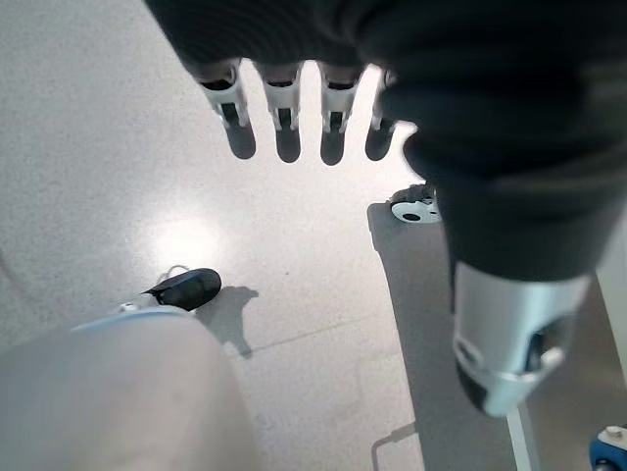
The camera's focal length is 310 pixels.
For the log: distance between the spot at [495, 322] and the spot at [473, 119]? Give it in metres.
0.05 metres.
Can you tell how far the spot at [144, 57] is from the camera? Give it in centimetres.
63 centimetres.
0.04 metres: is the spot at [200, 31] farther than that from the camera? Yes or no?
Yes.
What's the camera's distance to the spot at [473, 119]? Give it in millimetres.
55 millimetres.
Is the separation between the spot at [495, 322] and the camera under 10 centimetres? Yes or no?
Yes.
